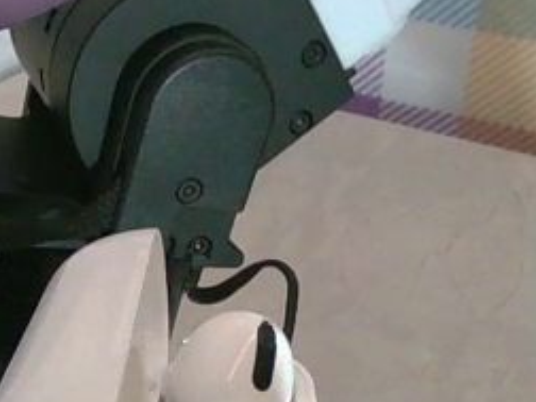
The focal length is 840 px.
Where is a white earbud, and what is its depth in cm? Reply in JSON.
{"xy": [230, 375], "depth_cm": 9.8}
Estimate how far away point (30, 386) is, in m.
0.071
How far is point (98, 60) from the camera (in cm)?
18.1
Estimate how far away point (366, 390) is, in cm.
50.8
